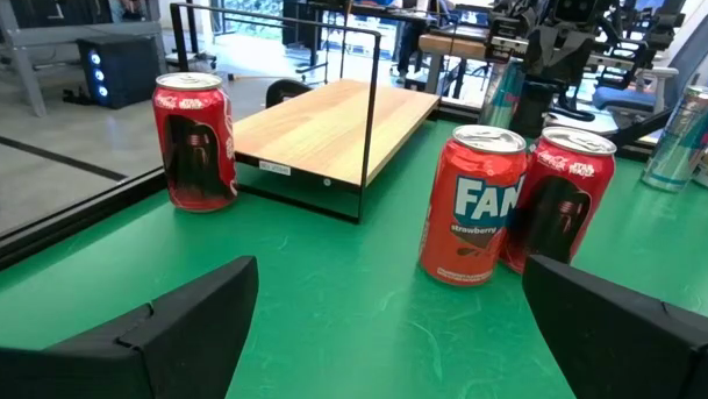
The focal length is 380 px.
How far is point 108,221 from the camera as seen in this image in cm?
35.1

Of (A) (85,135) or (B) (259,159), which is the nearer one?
(B) (259,159)

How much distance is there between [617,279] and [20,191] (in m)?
2.19

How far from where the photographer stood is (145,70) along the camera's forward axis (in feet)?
8.83

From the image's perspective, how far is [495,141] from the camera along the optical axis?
27.6 cm

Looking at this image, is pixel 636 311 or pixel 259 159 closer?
pixel 636 311

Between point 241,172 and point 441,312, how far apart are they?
28.6cm

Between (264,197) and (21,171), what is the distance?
2.06 metres

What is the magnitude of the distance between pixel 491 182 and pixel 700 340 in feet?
0.69

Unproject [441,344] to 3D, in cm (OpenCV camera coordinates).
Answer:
(6.1, 10.2, 26.1)

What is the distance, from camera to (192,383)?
0.239 feet

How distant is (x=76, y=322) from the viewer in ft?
0.82

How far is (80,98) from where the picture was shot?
263.6 cm

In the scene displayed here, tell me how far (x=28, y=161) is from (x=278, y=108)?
6.801 ft

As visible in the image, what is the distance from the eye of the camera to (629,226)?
0.43m

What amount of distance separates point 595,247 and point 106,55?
113.75 inches

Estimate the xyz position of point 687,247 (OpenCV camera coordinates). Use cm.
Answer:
(36.7, 5.3, 40.5)

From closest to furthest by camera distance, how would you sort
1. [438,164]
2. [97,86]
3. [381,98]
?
[438,164] → [381,98] → [97,86]

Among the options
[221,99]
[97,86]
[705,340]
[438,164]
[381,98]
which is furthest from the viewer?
[97,86]

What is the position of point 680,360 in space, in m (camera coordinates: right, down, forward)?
(0.054, 0.026, 0.060)

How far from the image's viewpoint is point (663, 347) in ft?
0.21

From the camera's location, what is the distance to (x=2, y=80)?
2848 mm
